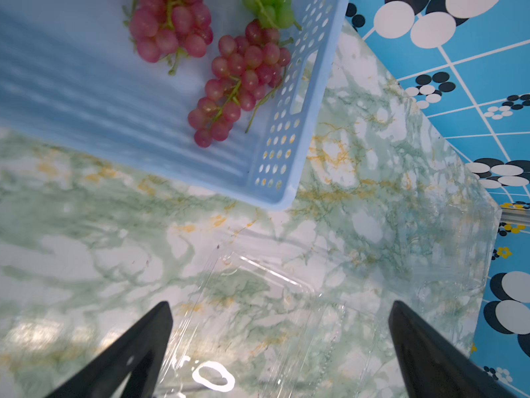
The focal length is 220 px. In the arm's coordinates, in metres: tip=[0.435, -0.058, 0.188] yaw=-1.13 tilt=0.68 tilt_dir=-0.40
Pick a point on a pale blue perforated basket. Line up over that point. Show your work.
Pale blue perforated basket: at (48, 73)
Spot straight below the gripper: (194, 232)
Offset right in the image ≈ -0.111 m
Offset up in the image ≈ 0.134 m
Image right, in the arm's axes = (cos(yaw), sin(yaw)) = (cos(-1.13), sin(-1.13)) = (0.427, -0.904)
Image up, in the arm's axes = (-sin(yaw), cos(yaw)) = (0.904, 0.427)
Move = offset right × image right + offset up × image up = -0.111 × (0.427, -0.904) + 0.134 × (0.904, 0.427) = (0.074, 0.158) m
Goal = tip + move = (0.435, -0.058) + (0.074, 0.158) = (0.509, 0.100) m
Distance to move = √(0.074² + 0.158²) = 0.174 m
Lined up to begin with (within 0.02 m)? 0.174 ≥ 0.02, so no
